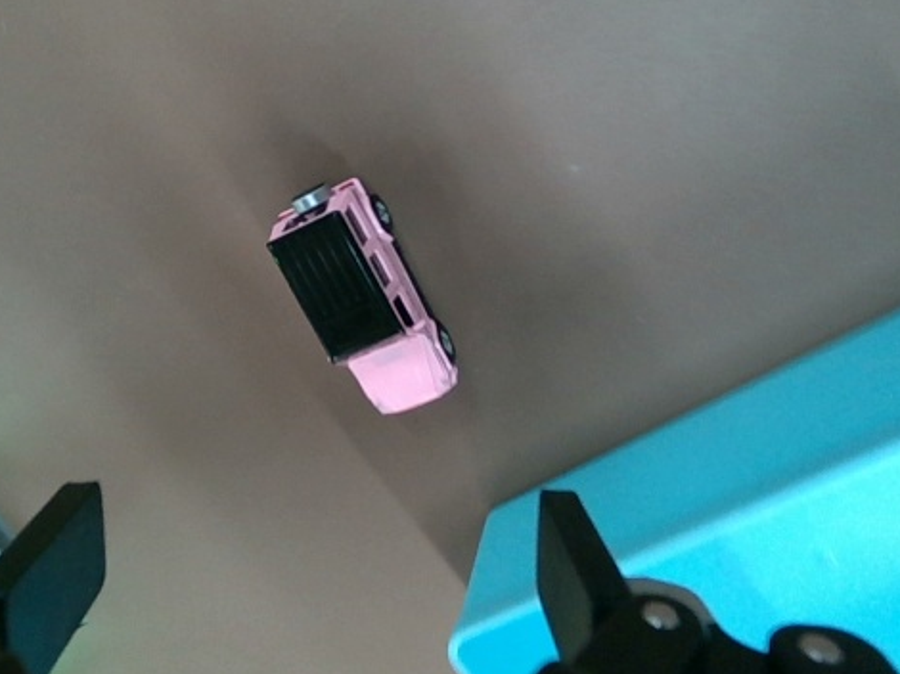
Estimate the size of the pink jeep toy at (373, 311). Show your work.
True span: about 12.2 cm
Endpoints: (307, 193), (425, 403)
Span in the image = sqrt((425 - 307)^2 + (403 - 193)^2) = 241 px
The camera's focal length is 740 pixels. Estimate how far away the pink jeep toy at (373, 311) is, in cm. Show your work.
Depth = focal length * true span / span in the image = 740 * 12.2 / 241 = 37.5 cm
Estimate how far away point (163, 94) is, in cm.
39.9
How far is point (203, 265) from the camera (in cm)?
42.2
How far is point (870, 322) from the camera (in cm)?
35.9
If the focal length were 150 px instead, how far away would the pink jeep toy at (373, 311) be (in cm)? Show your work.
Depth = focal length * true span / span in the image = 150 * 12.2 / 241 = 7.6 cm
